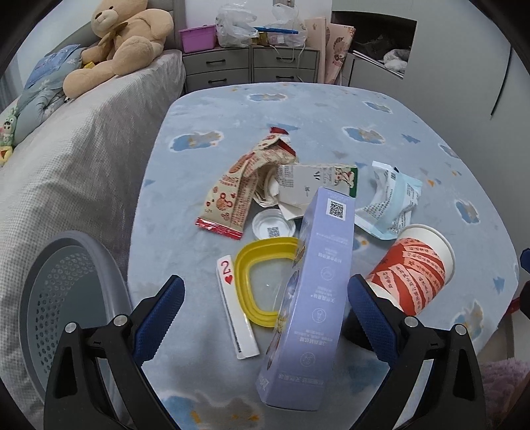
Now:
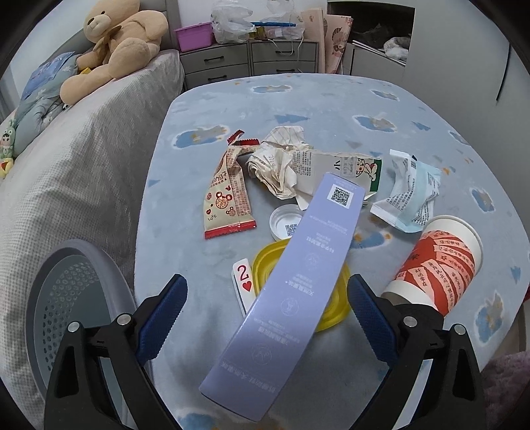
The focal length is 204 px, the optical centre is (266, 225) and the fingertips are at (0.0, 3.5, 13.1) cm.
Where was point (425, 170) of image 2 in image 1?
[405, 182]
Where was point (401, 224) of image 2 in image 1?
[377, 231]
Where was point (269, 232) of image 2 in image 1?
[251, 233]
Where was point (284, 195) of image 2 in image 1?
[266, 203]
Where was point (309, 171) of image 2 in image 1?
[291, 183]
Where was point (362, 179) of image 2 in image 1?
[341, 187]
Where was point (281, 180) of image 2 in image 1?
[265, 189]
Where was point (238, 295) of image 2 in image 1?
[220, 288]
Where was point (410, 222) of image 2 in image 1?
[386, 230]
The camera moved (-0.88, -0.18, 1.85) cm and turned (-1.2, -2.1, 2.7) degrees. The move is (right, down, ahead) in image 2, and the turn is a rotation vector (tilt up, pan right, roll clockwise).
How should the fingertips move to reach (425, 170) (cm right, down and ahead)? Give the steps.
Match in image 1: (405, 182)
Lens distortion: too large to triangulate
Estimated depth ≈ 16.7 cm
Right of the camera ≈ 17.5 cm
Down from the camera ≈ -6.1 cm
From the fingertips = (right, down, depth) − fingertips = (17.5, -6.1, 16.7) − (0.0, 3.5, 13.1) = (17.5, -9.6, 3.6) cm
Between the fingers? no
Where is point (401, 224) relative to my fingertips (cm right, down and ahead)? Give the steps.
Match in image 1: (377, 231)
Lens distortion: too large to triangulate
Estimated depth ≈ 16.7 cm
Right of the camera ≈ 13.2 cm
Down from the camera ≈ -0.2 cm
From the fingertips = (right, down, depth) − fingertips = (13.2, -0.2, 16.7) − (0.0, 3.5, 13.1) = (13.2, -3.7, 3.6) cm
Between the fingers? no
